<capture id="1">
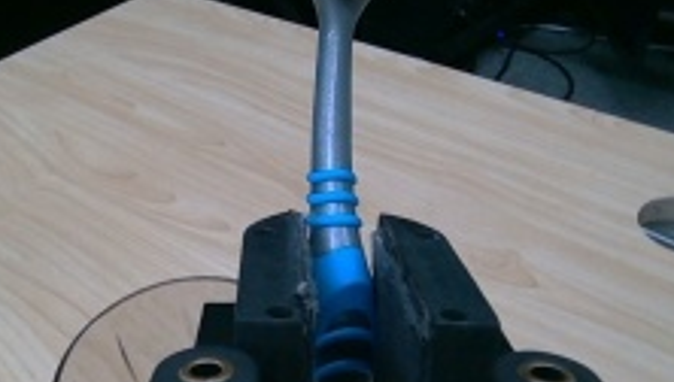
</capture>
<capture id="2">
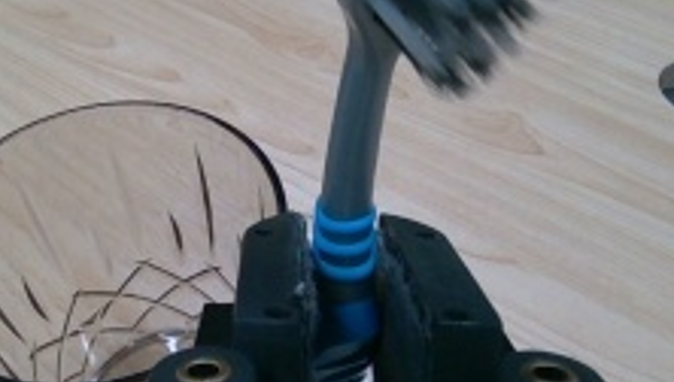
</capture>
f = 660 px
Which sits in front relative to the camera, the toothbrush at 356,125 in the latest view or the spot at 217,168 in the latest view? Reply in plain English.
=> That's the toothbrush at 356,125 in the latest view.
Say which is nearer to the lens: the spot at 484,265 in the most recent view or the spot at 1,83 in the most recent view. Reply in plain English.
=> The spot at 484,265 in the most recent view is closest.
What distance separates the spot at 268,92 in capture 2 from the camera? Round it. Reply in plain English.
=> Looks like 32 cm.
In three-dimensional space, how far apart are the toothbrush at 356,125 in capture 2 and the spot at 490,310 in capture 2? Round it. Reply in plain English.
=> approx 3 cm
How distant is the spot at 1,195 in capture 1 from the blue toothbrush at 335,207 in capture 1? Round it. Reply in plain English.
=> approx 39 cm
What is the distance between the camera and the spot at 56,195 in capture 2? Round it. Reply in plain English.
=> It's 16 cm away.
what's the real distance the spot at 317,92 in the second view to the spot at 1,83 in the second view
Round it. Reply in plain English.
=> That's roughly 16 cm.
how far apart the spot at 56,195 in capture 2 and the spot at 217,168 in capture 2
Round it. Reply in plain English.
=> Roughly 4 cm.
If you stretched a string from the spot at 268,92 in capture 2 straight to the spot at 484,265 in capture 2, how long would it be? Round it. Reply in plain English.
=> ~14 cm
